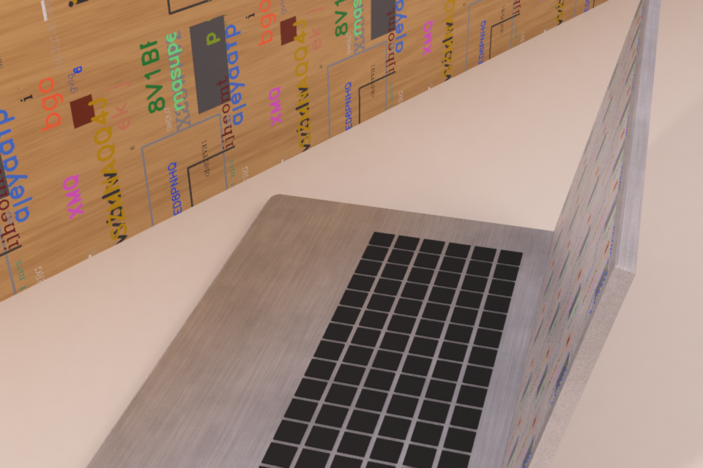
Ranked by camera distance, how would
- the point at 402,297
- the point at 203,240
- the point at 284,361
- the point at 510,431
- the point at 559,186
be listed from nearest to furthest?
1. the point at 510,431
2. the point at 284,361
3. the point at 402,297
4. the point at 203,240
5. the point at 559,186

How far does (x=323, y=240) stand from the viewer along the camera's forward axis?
0.759 meters

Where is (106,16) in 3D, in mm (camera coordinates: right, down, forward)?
(-167, -148, 698)

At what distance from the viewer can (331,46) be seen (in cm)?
87.6

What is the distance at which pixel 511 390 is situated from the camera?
0.617 meters

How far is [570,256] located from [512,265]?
17.4cm

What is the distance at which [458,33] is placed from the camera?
39.60 inches

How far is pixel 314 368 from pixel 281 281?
0.322 ft

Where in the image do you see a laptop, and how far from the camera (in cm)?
[404, 324], 67.1 cm

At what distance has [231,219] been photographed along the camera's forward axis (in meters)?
0.809

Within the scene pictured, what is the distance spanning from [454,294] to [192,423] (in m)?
0.204

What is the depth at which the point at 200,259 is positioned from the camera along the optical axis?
29.96 inches

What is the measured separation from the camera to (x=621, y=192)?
0.426 m

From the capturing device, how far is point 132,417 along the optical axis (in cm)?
60.3

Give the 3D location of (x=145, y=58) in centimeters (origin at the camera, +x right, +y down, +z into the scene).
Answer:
(-14.8, -12.6, 73.5)

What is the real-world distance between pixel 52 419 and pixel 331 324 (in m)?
0.184

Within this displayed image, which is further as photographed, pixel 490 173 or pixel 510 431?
pixel 490 173
